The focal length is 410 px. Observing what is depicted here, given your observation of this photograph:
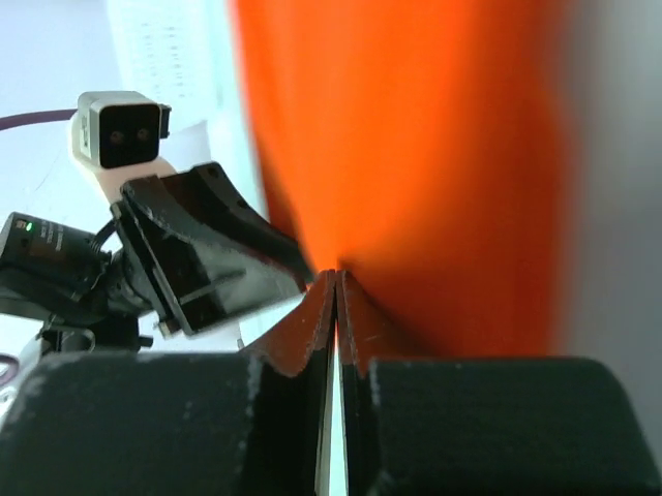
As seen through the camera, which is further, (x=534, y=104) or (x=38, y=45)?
(x=38, y=45)

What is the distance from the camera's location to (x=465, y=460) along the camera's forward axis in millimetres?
35

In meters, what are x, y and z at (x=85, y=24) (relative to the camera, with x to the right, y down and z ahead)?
(-0.435, -0.402, 0.702)

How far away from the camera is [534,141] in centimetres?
11.9

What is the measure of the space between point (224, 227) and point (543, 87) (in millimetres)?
202

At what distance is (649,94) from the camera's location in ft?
0.28

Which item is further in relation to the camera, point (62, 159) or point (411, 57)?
point (62, 159)

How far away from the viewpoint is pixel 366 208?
174mm

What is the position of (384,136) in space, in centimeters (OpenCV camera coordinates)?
(2.1, -4.5, 15.9)

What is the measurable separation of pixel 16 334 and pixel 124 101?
704mm

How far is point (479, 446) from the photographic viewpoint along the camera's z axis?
3.6 cm

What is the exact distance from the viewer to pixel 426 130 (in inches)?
5.57

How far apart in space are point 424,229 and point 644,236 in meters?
0.07

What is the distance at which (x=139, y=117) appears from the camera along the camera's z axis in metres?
0.26

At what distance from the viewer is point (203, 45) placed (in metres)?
0.50

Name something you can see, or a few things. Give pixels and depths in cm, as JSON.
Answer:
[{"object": "t-shirt", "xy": [414, 134], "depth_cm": 14.6}]

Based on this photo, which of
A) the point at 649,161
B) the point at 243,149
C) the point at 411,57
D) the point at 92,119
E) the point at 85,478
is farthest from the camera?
the point at 243,149
